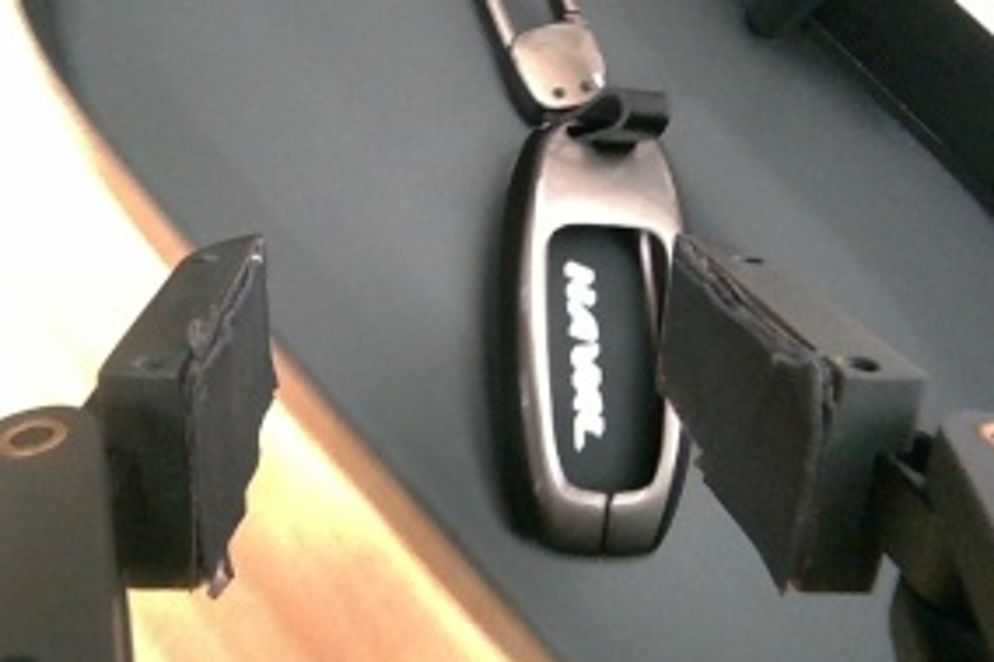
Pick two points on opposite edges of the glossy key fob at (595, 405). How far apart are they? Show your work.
True span ≈ 8.2 cm
Edge pixels: (587, 141), (600, 550)
Span in pixels = √((600 − 587)² + (550 − 141)²) = 409 px
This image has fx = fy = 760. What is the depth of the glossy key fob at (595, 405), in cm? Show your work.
Distance from the camera = focal length × true span ÷ span in pixels = 760 × 8.2 ÷ 409 = 15.2 cm
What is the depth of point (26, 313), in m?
0.16
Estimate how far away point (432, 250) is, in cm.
16.8
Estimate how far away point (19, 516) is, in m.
0.06
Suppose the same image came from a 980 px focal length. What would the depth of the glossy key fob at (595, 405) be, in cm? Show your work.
Distance from the camera = focal length × true span ÷ span in pixels = 980 × 8.2 ÷ 409 = 19.6 cm
